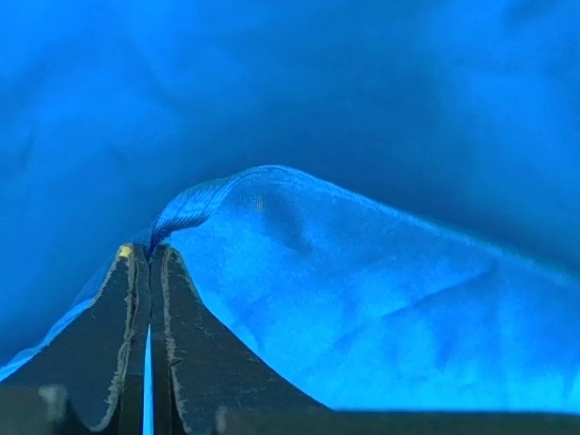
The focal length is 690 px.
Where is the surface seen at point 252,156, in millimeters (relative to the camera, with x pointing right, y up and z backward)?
(-17, 26, -293)

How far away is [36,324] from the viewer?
28.5cm

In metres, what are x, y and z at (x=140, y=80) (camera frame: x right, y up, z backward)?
(-0.064, 0.058, -0.286)

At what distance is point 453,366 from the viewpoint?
0.29 m

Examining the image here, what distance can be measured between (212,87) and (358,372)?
132 mm

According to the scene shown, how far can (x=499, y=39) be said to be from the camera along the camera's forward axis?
11.87 inches

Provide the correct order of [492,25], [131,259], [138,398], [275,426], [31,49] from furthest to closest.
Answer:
[492,25]
[31,49]
[131,259]
[138,398]
[275,426]

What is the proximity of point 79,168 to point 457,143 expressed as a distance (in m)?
0.16

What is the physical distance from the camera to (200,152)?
0.952 ft

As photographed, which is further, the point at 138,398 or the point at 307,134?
the point at 307,134

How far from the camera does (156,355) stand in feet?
0.29

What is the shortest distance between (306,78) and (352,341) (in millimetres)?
110

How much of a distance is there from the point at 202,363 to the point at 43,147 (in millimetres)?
225

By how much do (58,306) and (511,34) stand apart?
8.73 inches

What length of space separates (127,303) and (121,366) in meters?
0.02

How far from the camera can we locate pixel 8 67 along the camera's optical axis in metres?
0.28

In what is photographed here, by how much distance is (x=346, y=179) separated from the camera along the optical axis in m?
0.30

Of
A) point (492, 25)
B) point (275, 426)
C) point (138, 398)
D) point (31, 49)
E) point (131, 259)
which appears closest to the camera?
point (275, 426)

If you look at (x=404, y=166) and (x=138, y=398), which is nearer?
(x=138, y=398)

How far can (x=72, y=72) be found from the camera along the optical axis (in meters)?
0.28

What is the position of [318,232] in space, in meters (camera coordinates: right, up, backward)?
(0.010, -0.006, -0.282)

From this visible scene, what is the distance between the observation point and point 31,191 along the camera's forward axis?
28.3 centimetres
